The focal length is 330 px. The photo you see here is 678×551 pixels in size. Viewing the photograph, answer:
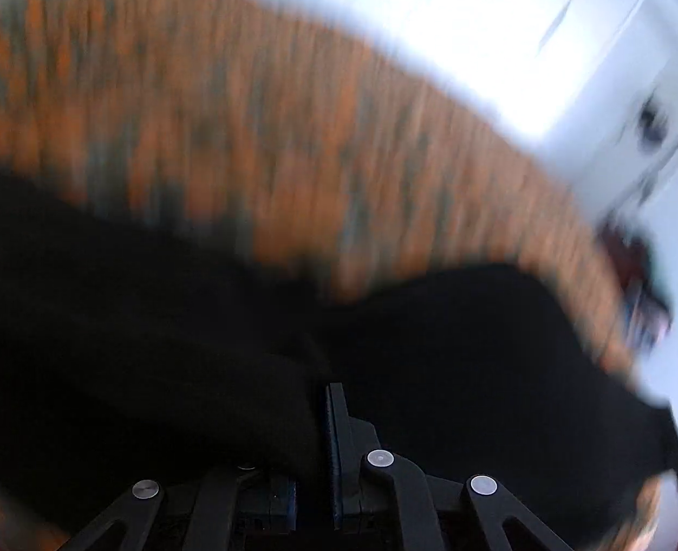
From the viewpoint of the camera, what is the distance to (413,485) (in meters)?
0.06

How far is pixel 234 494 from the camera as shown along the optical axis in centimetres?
5.8

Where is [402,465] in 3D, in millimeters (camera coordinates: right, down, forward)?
(16, 44, 68)

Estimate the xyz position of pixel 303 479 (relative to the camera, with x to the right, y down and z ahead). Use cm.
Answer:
(-0.8, 5.0, 7.1)

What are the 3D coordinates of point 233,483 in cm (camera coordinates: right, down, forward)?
(-2.3, 4.6, 6.1)

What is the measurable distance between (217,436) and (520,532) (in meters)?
0.08

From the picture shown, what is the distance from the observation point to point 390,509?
0.06 metres

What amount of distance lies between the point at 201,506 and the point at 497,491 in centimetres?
6.5

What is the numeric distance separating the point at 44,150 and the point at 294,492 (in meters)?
0.40

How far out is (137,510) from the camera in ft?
0.15

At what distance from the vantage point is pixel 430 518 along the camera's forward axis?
0.05 m

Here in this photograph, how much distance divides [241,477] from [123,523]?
3.0 cm

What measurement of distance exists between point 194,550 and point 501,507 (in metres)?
0.06

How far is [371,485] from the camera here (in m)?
0.07

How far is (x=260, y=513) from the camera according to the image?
57mm

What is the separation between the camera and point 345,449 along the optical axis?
7.6 centimetres

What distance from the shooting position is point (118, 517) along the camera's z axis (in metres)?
0.04
